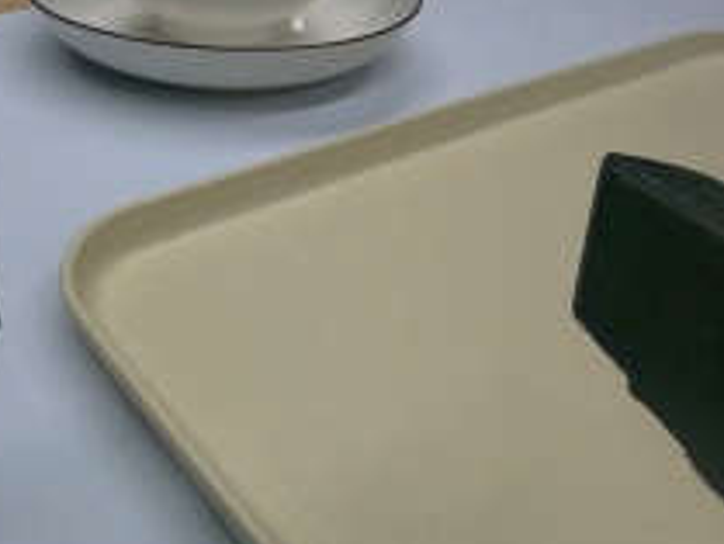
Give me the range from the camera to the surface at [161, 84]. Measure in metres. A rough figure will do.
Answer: 0.32
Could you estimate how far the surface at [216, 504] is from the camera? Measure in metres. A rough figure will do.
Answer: 0.14
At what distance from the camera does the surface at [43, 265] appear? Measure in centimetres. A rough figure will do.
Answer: 20
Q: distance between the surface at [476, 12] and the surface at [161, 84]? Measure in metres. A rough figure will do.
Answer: 0.21
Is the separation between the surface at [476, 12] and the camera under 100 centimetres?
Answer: yes
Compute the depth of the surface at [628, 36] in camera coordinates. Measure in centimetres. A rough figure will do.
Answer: 44
